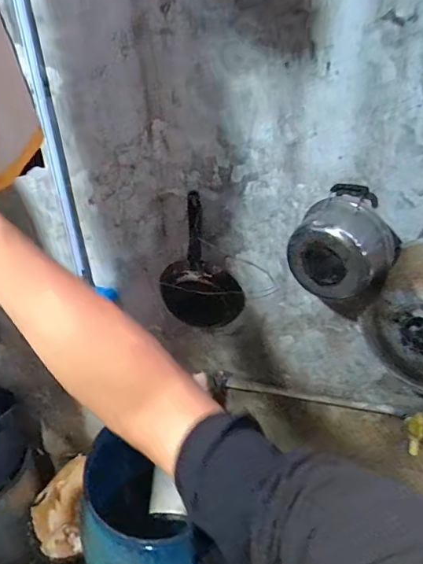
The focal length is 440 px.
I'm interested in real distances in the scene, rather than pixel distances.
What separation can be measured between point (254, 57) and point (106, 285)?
67.7cm

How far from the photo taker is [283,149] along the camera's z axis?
34.95 inches

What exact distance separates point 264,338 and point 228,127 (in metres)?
0.56

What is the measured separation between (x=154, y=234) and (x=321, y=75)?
512 millimetres

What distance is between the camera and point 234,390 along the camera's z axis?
128.9cm

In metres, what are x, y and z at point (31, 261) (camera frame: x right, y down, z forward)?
(-0.151, -0.017, 0.375)

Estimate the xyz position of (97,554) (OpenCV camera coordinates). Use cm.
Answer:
(-27.1, 65.1, 105.9)

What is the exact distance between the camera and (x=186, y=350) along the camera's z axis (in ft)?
4.21

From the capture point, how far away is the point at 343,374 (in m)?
1.17

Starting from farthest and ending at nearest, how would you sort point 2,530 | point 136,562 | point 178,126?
point 2,530
point 136,562
point 178,126

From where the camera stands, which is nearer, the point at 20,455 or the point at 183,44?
the point at 183,44

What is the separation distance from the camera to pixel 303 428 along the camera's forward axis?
4.194 ft

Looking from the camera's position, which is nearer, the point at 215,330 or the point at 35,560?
the point at 215,330

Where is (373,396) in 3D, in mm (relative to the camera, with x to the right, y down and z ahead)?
(427, 301, 1163)

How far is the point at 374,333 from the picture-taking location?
87.4cm

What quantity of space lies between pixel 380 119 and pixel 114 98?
53.7cm

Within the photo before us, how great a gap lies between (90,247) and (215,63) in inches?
21.81

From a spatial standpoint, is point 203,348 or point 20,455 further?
point 20,455

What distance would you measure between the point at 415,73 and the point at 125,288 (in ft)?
2.69

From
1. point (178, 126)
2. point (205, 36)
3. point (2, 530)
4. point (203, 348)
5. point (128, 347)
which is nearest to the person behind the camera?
point (128, 347)

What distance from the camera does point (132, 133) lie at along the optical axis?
964mm

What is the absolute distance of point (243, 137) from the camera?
90.1 cm

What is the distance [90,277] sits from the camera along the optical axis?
3.950 ft
